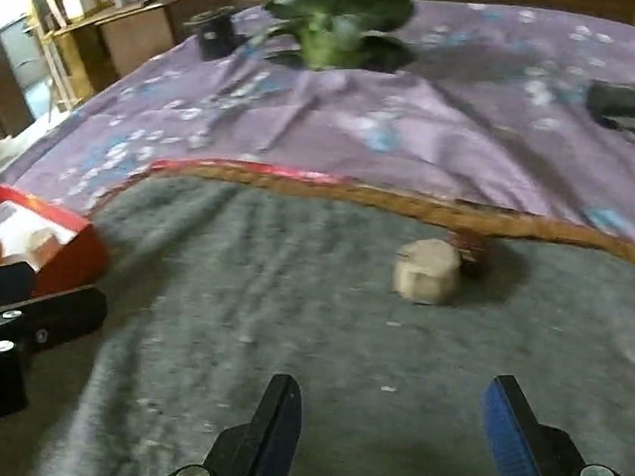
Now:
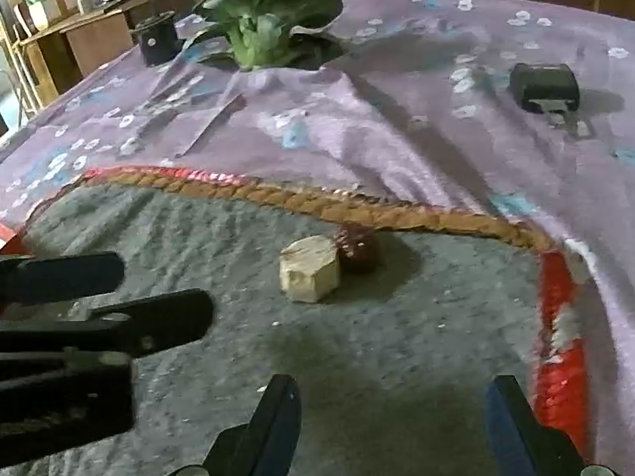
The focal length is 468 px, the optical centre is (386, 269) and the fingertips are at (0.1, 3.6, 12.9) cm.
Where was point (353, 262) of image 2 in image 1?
[471, 266]
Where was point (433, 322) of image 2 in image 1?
[549, 326]
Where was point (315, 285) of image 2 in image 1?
[439, 287]
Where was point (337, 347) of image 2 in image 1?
[460, 348]
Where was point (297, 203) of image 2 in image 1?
[403, 206]
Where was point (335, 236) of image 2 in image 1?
[449, 240]
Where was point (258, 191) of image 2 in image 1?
[358, 192]
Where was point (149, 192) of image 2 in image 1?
[234, 187]
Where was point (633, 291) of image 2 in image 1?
out of view
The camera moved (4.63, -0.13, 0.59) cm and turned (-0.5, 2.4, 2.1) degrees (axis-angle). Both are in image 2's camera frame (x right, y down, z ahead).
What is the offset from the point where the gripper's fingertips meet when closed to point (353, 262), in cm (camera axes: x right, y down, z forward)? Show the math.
Match in image 1: (471, 266)
Lens distortion: small
With the camera's turn undone = (471, 266) rotated by (0.5, -2.4, -2.1) degrees = (451, 259)
Disparity in x = 451 - 353 = 98 px
Pixels from centre = 451 - 386 = 65 px
Depth = (focal length * move right - pixels from centre * move ahead) / disparity = (468 * 4.63 - 65 * 0.59) / 98 = (2166.84 - 38.35) / 98 = 2128.49 / 98 = 21.7 cm
Right of the camera = (x - centre x) * depth / focal length = (353 - 386) * 21.7 / 468 = -1.5 cm
Down from the camera = (y - centre y) * depth / focal length = (262 - 269) * 21.7 / 468 = -0.3 cm
Offset = (right, down, depth) - fingertips = (-1.5, -0.3, 21.7) - (0.1, 3.6, 12.9) = (-1.6, -3.9, 8.8) cm
Between the fingers? no
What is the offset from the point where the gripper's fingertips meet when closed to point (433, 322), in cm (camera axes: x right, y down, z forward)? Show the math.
Match in image 1: (549, 326)
Lens distortion: too large to triangulate
Estimated depth ≈ 20.0 cm
Right of the camera = (x - centre x) * depth / focal length = (433 - 386) * 20.0 / 468 = 2.0 cm
Down from the camera = (y - centre y) * depth / focal length = (322 - 269) * 20.0 / 468 = 2.3 cm
Offset = (right, down, depth) - fingertips = (2.0, 2.3, 20.0) - (0.1, 3.6, 12.9) = (1.9, -1.3, 7.1) cm
Between the fingers? no
